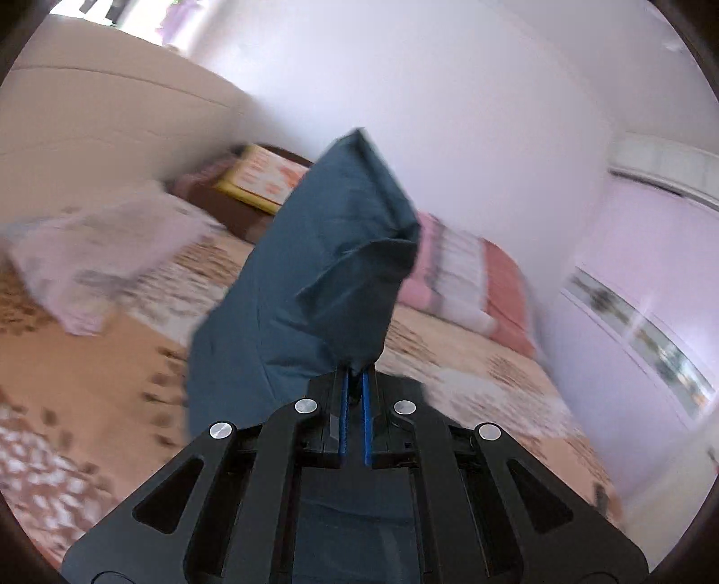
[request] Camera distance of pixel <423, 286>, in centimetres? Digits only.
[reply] 114.8
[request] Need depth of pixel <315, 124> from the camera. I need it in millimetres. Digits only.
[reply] 1326
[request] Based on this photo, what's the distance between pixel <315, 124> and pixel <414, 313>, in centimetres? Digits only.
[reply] 113.6
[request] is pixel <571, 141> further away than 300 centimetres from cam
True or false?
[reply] false
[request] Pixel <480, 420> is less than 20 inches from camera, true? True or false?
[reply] false
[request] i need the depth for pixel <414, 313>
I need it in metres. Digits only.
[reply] 1.069
